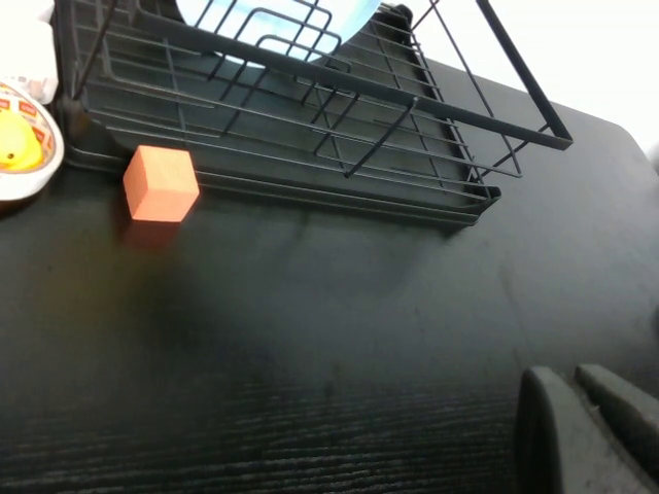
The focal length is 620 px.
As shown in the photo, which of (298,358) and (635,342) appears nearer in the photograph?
(298,358)

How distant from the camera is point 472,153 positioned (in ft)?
2.500

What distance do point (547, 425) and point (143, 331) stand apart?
0.338 meters

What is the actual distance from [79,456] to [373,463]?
0.192 metres

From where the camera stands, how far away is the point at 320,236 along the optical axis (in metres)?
0.535

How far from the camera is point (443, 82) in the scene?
0.841 m

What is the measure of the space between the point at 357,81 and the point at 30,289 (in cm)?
26.1

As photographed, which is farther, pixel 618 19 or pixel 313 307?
pixel 618 19

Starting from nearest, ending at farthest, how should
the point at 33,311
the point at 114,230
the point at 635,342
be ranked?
the point at 33,311 < the point at 114,230 < the point at 635,342

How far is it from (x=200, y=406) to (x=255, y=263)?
12.8 centimetres

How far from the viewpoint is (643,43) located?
0.954 m

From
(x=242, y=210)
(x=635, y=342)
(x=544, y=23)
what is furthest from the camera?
(x=544, y=23)

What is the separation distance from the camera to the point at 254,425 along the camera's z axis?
1.305 feet

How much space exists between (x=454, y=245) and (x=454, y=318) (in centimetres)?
9.7

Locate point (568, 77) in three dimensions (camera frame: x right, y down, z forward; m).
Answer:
(0.382, -0.281, 0.987)

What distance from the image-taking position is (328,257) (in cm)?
52.5

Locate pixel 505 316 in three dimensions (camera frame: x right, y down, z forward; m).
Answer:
(0.174, 0.059, 0.607)

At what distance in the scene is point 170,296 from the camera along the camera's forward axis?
421mm

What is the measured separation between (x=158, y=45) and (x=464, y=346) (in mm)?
372

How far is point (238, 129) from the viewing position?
542mm

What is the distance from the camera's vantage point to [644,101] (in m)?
1.065

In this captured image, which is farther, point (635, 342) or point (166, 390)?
point (635, 342)

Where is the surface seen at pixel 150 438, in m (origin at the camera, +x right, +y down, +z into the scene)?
(-0.100, 0.105, 0.359)
